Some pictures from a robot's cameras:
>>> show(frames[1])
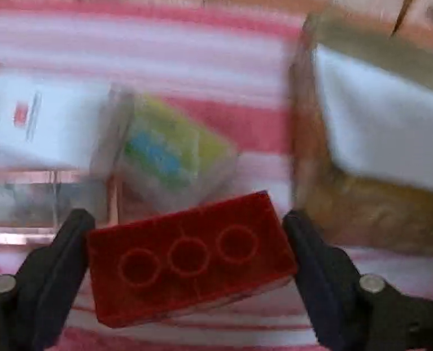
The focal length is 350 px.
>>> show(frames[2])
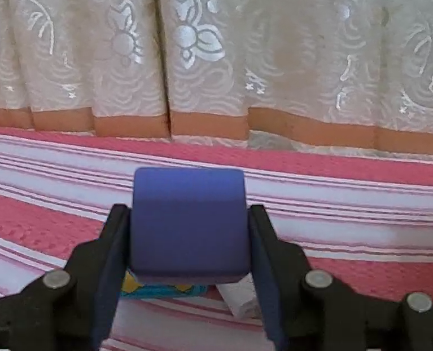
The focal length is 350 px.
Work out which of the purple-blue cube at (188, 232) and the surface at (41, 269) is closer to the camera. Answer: the purple-blue cube at (188, 232)
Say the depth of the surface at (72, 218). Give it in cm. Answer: 27.3 centimetres
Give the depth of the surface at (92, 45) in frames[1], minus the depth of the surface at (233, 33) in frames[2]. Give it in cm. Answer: -5.3 centimetres
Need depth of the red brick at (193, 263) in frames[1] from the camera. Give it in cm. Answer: 10.5 centimetres
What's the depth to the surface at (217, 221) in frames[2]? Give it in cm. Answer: 11.3 centimetres
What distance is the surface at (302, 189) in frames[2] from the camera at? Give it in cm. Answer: 32.9 centimetres
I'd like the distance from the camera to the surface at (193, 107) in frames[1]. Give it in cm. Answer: 23.8 centimetres
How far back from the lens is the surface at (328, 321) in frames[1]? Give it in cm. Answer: 7.9 centimetres
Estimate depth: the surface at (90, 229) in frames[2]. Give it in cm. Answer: 26.4 centimetres
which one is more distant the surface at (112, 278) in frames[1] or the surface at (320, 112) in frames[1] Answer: the surface at (320, 112) in frames[1]
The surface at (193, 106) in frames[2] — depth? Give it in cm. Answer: 37.4 centimetres
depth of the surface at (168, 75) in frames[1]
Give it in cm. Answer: 26.0 centimetres
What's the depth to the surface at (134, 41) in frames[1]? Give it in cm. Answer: 29.0 centimetres
